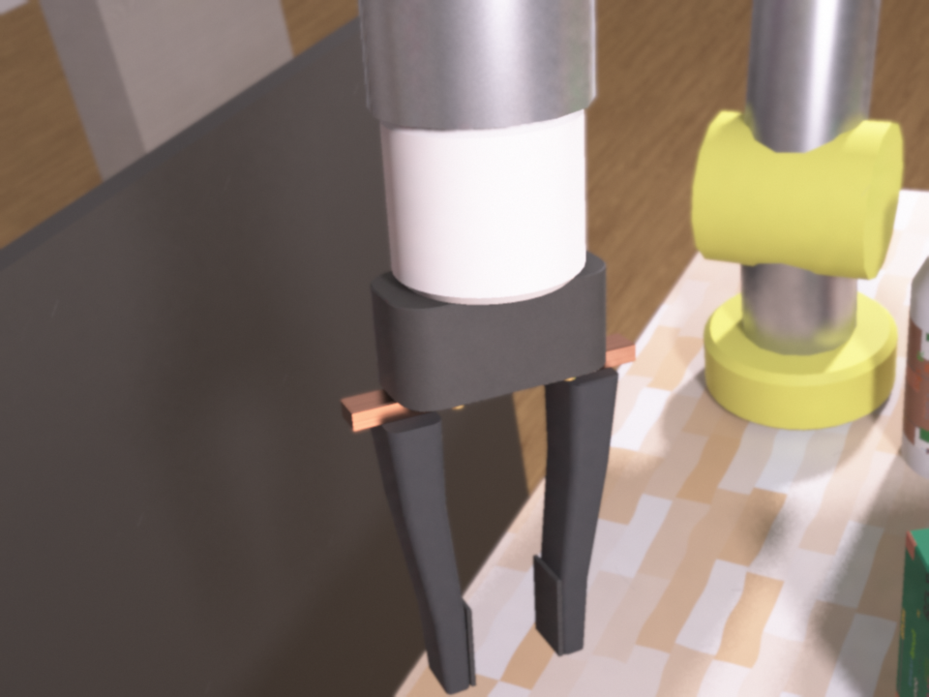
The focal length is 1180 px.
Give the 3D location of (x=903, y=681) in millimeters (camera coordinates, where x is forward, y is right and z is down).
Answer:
(440, 163, 124)

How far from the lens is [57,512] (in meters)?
0.633

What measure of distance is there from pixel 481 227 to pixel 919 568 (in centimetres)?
21.3

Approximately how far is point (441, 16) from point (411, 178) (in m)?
0.042

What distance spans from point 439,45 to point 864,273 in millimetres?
347

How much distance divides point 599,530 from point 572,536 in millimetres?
218

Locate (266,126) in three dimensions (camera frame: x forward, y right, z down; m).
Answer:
(0.736, -0.123, -0.138)

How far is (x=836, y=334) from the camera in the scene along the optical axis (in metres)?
0.598

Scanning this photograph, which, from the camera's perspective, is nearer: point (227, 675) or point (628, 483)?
point (628, 483)

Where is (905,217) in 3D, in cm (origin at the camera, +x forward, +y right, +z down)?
(77.0, 28.7, -8.5)

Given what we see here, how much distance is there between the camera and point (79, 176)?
348.2 cm

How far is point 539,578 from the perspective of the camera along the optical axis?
37.3cm

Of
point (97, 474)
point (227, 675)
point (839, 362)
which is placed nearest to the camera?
point (839, 362)

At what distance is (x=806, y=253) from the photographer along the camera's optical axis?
22.00 inches

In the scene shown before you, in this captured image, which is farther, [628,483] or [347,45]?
[347,45]

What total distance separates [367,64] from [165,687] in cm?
54.7

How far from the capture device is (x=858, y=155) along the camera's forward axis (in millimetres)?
537

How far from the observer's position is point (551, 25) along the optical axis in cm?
27.2

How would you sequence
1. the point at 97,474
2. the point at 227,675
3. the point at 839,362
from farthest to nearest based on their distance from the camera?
the point at 227,675
the point at 97,474
the point at 839,362

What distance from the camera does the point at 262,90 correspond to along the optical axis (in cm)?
73.7

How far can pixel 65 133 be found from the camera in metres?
3.812

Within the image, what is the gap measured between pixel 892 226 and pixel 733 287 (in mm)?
150

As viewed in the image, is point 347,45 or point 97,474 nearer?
point 97,474
